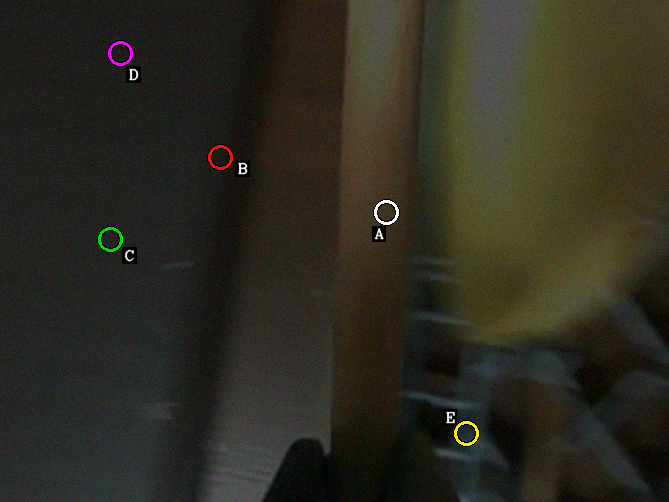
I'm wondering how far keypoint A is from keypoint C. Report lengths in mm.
290

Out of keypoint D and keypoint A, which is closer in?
keypoint A

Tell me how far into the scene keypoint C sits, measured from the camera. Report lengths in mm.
353

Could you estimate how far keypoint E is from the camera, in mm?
320

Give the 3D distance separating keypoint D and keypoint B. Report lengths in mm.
66

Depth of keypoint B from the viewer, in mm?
345

